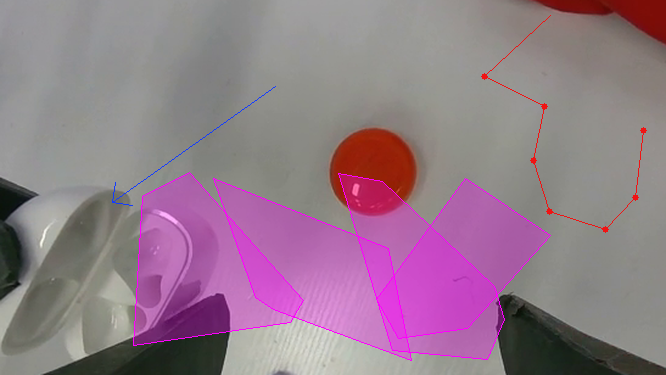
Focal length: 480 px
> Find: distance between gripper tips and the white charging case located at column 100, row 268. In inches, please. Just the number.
2.9
